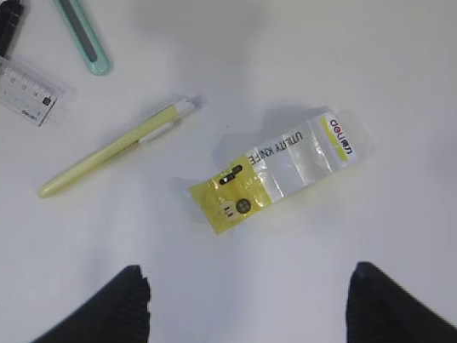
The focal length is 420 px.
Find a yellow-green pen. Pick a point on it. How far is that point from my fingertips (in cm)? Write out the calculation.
Where the fingertips would meet: pixel (244, 276), depth ≈ 12.1 cm
Yellow-green pen: pixel (160, 122), depth ≈ 29.8 cm
Ahead = object depth − fingertip depth = 29.8 − 12.1 = 17.7 cm
Right of the fingertips ≈ -6.2 cm
Down from the fingertips ≈ -7.2 cm
Total distance = √(ahead² + right² + down²) = √(17.7² + (-6.2)² + (-7.2)²) = 20.1 cm
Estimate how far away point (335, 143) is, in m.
0.28
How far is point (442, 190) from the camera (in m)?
0.30
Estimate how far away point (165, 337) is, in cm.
30.4
